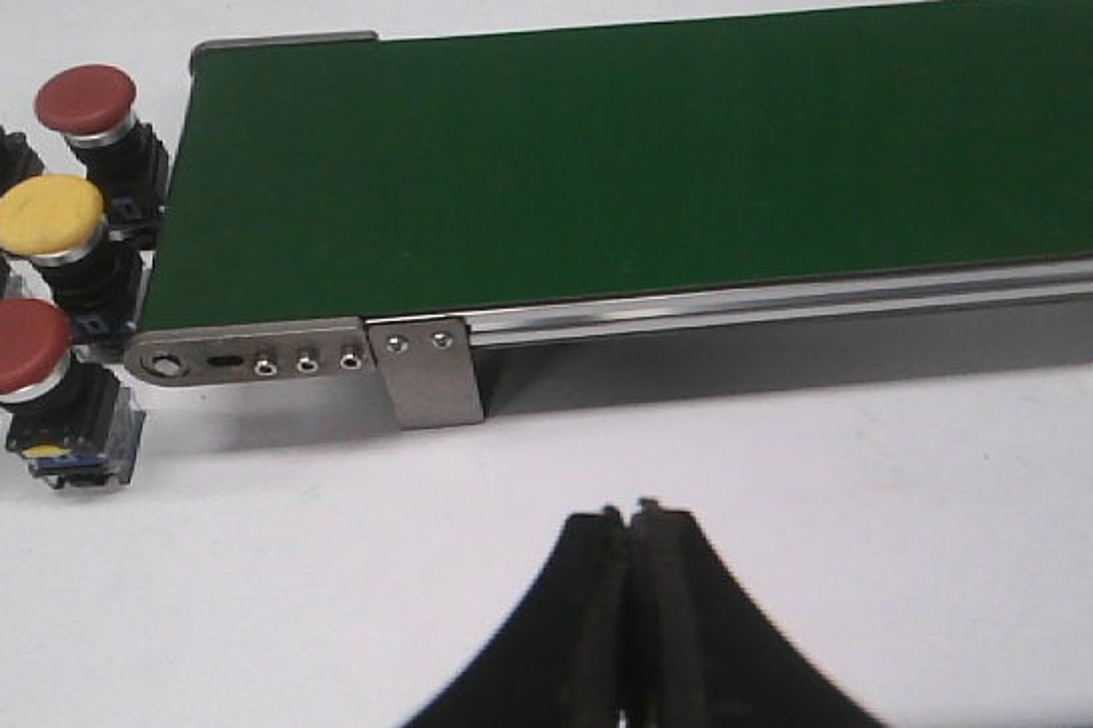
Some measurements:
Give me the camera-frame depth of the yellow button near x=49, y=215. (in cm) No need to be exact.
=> 36 cm
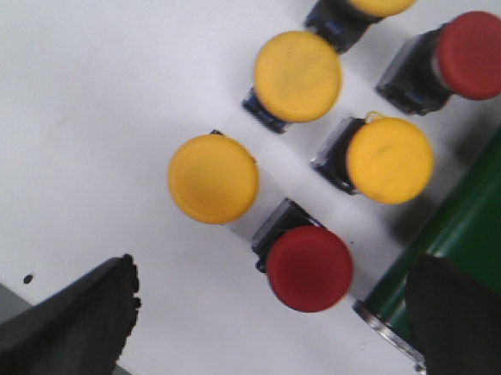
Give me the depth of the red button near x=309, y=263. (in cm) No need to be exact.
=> 18 cm
